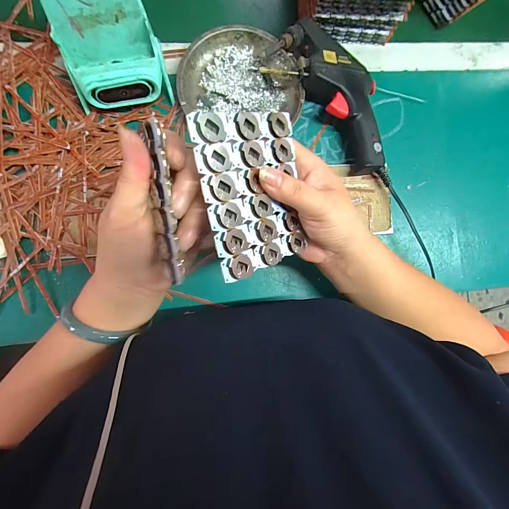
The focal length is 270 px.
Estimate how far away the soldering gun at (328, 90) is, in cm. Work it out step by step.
Edges: (290, 26), (385, 170)
True span ≈ 20.8 cm
Span in pixels = √((385 - 290)² + (170 - 26)²) = 173 px
Distance from the camera = focal length · true span / span in pixels = 270 · 20.8 / 173 = 32.5 cm
